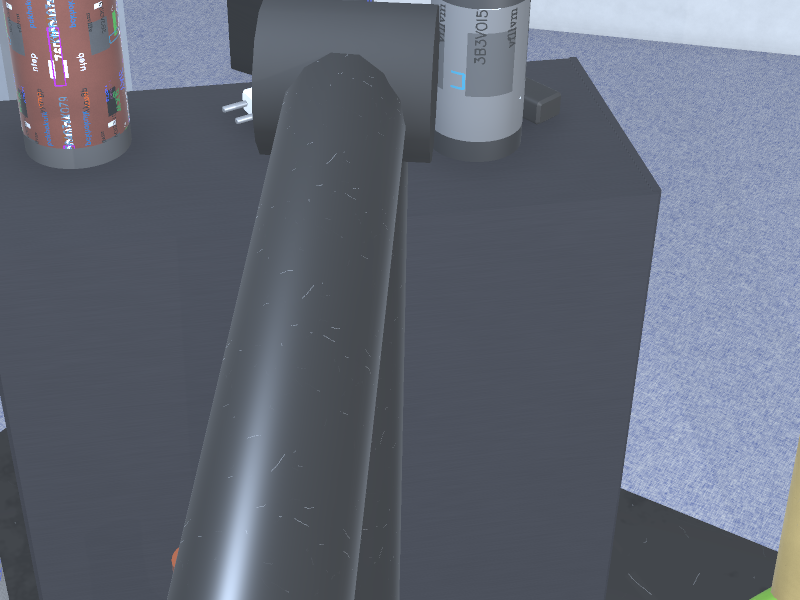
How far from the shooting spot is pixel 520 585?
1108 mm

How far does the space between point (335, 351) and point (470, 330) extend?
0.419 meters

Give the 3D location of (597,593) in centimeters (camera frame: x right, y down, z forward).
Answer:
(15.4, 22.9, 113.0)

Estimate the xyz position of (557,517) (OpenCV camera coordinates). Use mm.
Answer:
(117, 161, 1073)

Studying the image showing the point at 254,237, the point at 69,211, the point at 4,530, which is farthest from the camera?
the point at 4,530

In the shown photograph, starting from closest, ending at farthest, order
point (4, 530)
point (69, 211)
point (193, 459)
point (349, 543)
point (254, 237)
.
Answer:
point (349, 543), point (254, 237), point (69, 211), point (193, 459), point (4, 530)

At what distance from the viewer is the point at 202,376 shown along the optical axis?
935 millimetres

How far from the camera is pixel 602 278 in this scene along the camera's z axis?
0.950 m

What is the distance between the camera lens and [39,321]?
0.887 metres

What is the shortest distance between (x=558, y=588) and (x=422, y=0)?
3360 mm

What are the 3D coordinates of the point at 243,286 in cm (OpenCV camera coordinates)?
(-6.3, -0.5, 58.5)

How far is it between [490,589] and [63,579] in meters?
0.319

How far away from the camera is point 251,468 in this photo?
19.23 inches

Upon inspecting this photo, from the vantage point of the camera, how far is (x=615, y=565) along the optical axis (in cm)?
133.1

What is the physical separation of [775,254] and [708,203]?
9.70 inches

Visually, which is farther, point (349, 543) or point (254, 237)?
point (254, 237)

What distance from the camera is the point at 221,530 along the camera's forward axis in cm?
47.1

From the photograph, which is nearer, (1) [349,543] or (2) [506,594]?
(1) [349,543]

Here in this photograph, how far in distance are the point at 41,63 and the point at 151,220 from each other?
0.390ft

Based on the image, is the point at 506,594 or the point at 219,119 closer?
the point at 219,119

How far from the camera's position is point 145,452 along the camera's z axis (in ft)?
3.158

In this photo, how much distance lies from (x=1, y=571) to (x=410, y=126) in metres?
0.651

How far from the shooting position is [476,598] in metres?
1.108
